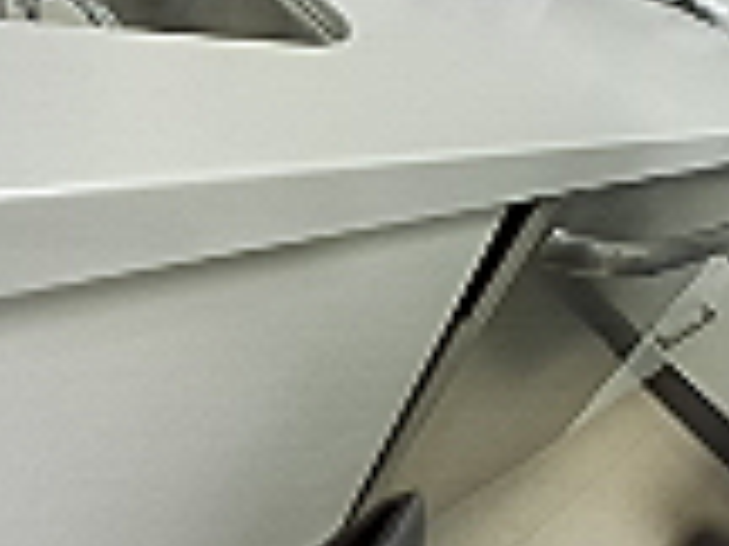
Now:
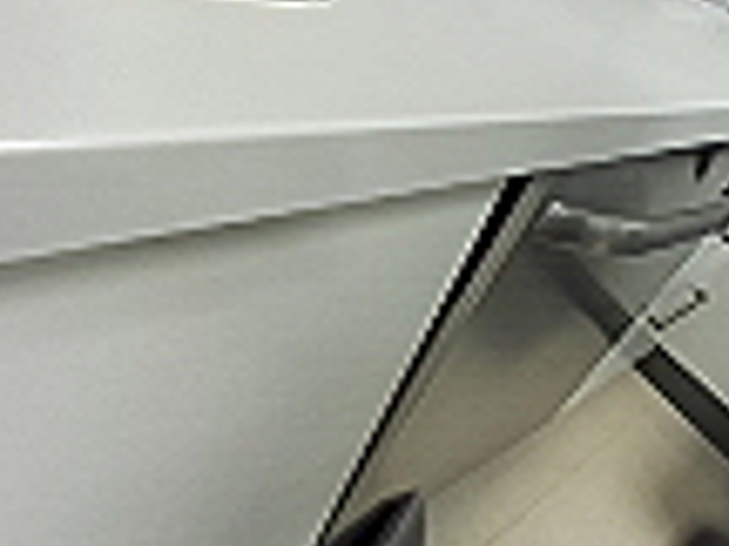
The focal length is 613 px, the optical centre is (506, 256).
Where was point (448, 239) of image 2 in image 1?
[455, 261]
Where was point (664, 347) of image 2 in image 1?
[676, 366]
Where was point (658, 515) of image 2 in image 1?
[666, 535]
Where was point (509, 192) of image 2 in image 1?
[510, 218]
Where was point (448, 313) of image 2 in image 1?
[455, 332]
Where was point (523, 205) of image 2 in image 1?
[529, 229]
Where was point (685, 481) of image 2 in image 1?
[693, 502]
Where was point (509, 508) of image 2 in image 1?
[517, 527]
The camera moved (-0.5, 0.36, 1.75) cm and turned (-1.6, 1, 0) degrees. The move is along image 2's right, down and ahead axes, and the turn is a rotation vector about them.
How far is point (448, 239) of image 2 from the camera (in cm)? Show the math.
Same point in image 1: (455, 261)
Lens distortion: small
Without the rotation = (455, 261) rotated by (1.6, -1, 0) degrees = (444, 244)
Parallax in y = 244 - 239 = 5 px, too small to triangulate
Depth ≈ 41.2 cm
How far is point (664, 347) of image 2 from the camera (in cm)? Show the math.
Same point in image 1: (676, 366)
Lens distortion: small
Without the rotation = (676, 366) rotated by (1.6, -1, 0) degrees = (664, 348)
Parallax in y = 348 - 347 = 1 px, too small to triangulate
Depth ≈ 158.7 cm
